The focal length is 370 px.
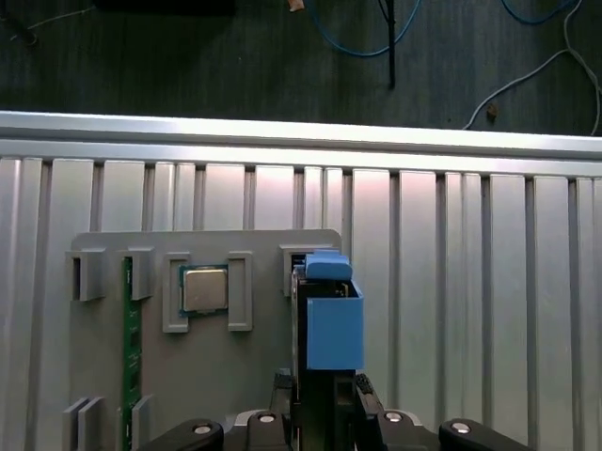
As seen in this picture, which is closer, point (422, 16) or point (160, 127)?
point (160, 127)

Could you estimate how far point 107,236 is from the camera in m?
0.277

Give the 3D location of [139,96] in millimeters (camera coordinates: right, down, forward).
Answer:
(-485, -401, 1108)

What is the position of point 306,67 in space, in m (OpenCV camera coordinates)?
(0.015, -0.503, 1.144)

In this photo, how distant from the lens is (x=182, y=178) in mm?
293

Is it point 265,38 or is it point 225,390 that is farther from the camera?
point 265,38

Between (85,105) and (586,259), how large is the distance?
124.9 cm

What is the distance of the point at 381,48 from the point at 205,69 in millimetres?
552

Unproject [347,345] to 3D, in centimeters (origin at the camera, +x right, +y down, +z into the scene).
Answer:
(1.7, 4.3, 13.7)

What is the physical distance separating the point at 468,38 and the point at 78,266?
4.379ft

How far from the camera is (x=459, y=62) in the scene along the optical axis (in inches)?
46.66

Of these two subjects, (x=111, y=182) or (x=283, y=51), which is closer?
(x=111, y=182)

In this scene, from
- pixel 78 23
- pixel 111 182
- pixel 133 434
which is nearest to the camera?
pixel 133 434

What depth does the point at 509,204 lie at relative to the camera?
1.029ft

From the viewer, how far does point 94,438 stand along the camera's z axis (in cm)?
26.0

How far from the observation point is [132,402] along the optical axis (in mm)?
262

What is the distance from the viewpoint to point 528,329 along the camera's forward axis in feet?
1.015

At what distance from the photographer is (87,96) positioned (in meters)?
1.100

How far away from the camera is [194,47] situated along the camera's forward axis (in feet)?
3.695

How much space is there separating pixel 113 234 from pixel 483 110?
4.010ft

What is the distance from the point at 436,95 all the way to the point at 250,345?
113.1cm

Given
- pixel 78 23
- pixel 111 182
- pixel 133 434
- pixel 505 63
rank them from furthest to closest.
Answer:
pixel 505 63, pixel 78 23, pixel 111 182, pixel 133 434

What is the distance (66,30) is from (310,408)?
1.379 m
